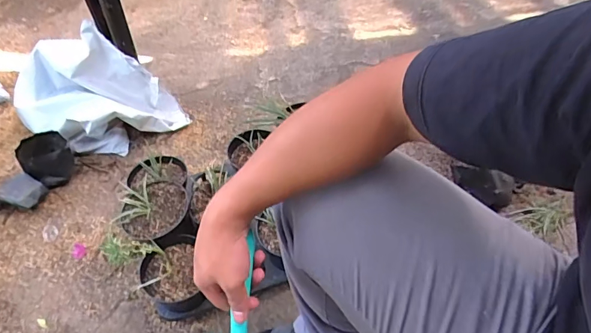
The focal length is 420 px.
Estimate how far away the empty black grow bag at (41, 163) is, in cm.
101.6
